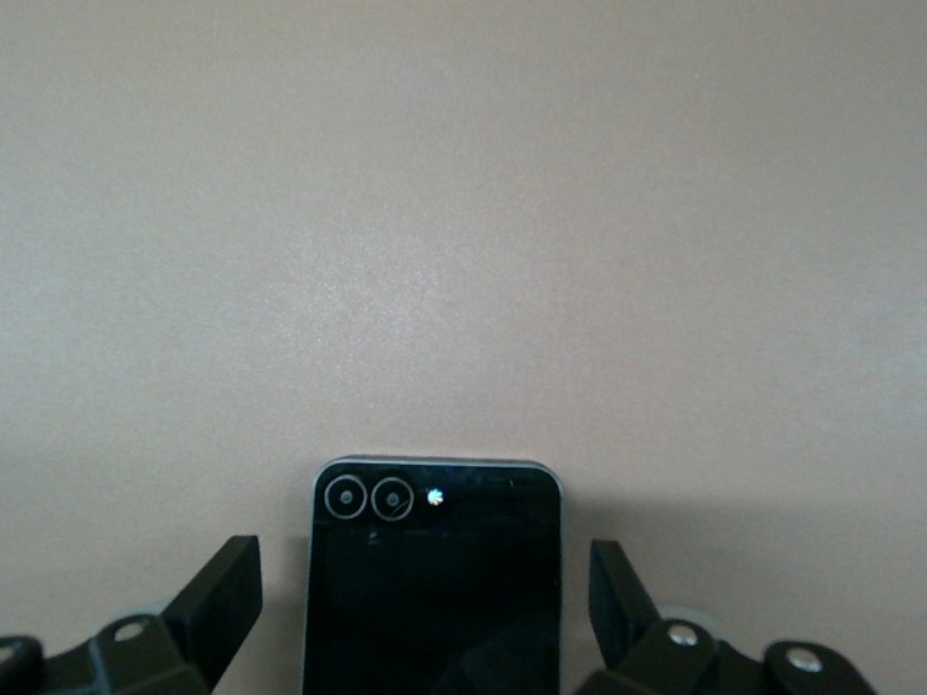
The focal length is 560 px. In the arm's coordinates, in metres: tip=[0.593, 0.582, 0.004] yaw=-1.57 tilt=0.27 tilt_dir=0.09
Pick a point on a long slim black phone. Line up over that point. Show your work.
Long slim black phone: pixel (436, 550)
Spot straight below the gripper: (430, 553)
Error right in the image: about 0.002 m
Error up in the image: about 0.001 m
Image right, in the arm's axes = (cos(yaw), sin(yaw)) = (cos(-1.57), sin(-1.57)) = (0.001, -1.000)
Image up, in the arm's axes = (-sin(yaw), cos(yaw)) = (1.000, 0.001)
Move = error right * image right + error up * image up = 0.002 * (0.001, -1.000) + 0.001 * (1.000, 0.001) = (0.001, -0.002) m
New position = tip + move = (0.593, 0.582) + (0.001, -0.002) = (0.594, 0.580) m
Length of the move = sqrt(0.001^2 + (-0.002)^2) = 0.002 m
Already lined up (within 0.02 m)? 0.002 < 0.02, so yes
